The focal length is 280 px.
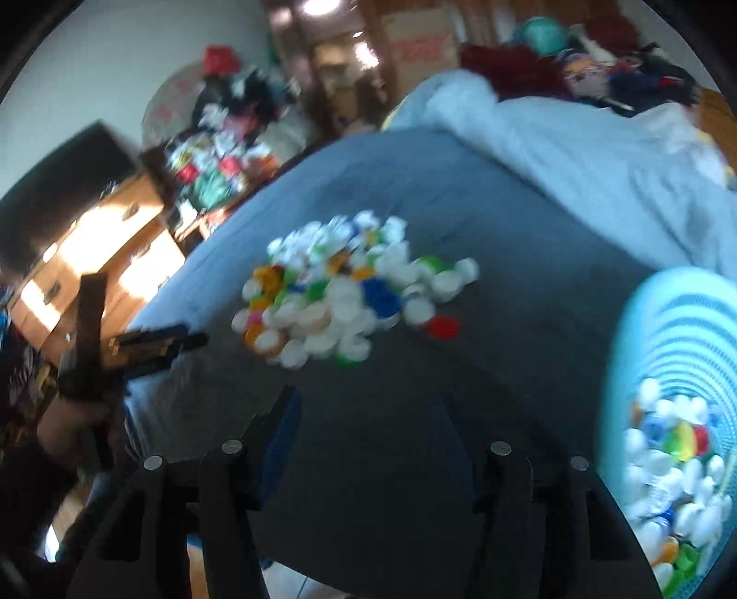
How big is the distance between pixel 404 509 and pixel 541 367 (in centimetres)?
17.9

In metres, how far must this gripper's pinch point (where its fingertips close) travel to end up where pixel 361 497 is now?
0.117

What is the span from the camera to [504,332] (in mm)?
271

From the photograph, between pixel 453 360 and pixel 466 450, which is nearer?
pixel 466 450

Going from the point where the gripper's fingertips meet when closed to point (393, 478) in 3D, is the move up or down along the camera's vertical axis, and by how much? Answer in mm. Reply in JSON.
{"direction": "down", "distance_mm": 88}

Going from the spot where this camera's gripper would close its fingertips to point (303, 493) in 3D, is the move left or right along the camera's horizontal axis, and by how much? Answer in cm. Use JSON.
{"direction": "left", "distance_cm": 5.0}

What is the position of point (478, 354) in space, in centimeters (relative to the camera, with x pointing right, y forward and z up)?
(11.2, 25.7, -3.5)

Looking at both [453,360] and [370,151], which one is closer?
[453,360]

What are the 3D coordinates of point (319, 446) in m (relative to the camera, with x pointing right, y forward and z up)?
(-0.037, 0.223, -0.110)

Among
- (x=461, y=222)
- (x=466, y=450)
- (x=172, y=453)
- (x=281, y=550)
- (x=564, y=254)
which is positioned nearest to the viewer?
(x=466, y=450)

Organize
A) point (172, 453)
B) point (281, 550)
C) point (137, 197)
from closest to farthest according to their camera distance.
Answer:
point (281, 550), point (172, 453), point (137, 197)

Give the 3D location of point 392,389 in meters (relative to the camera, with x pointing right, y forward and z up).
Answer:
(0.026, 0.247, -0.064)

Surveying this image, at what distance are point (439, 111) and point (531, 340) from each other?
0.938m

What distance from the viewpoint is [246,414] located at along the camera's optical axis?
0.260 meters

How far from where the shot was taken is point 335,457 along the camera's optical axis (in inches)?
8.40

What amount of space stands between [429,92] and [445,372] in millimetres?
1233

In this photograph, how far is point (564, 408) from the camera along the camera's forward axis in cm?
19.6

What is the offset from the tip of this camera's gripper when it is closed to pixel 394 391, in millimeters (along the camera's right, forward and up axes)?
(27, 116, -29)

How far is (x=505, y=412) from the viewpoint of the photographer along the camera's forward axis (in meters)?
0.211

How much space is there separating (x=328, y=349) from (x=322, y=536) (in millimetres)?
178

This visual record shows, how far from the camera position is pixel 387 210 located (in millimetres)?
516

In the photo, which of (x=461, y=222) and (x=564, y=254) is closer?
(x=564, y=254)

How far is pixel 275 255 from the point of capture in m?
0.439

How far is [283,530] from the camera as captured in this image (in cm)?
17.5

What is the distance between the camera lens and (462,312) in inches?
11.90

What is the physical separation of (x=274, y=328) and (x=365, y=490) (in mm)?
198

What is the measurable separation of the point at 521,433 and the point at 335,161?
949mm
